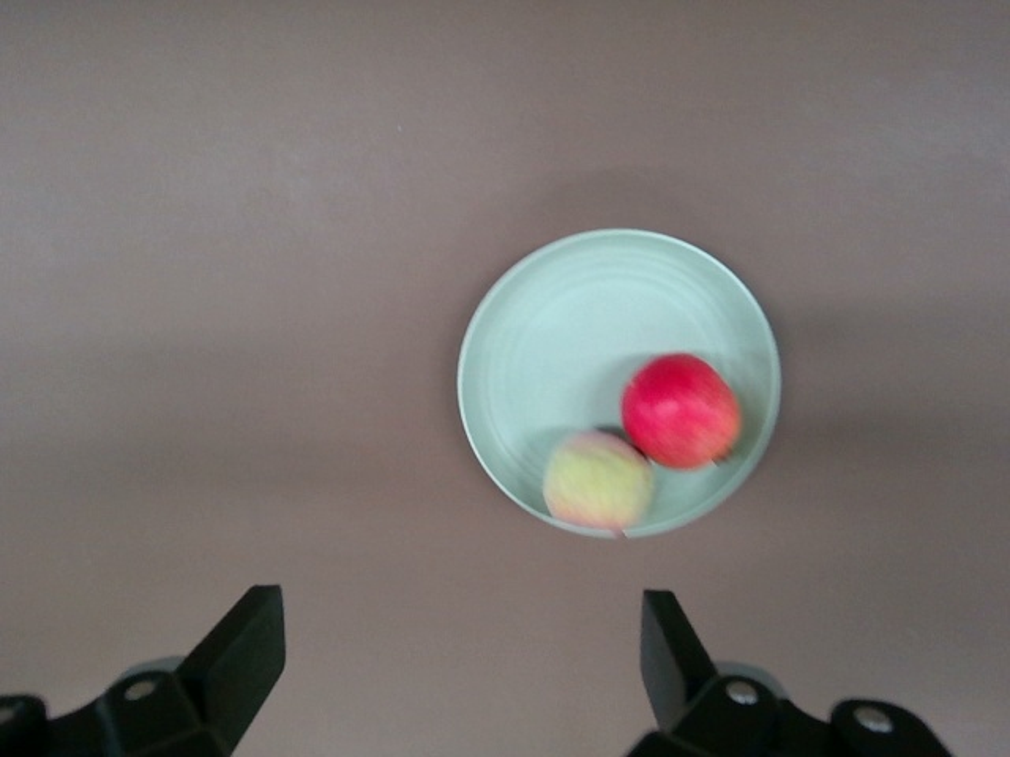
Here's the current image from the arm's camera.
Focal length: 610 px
> With respect to the pale green plate near x=568, y=325, does the peach appear down or up in the frame?
down
> The location of the round red fruit near x=679, y=410: how do I move the peach near x=598, y=481 there, using the camera's left/right, up/down and forward/back? Answer in metres. Use signs: + is right and up and forward.
(0.049, 0.047, -0.013)
> Considering only width, is the round red fruit near x=679, y=410 too wide to pass between fingers opened to 0.18 m? (yes/no)
No
> Is the peach less than 0.03 m wide? (yes/no)
No
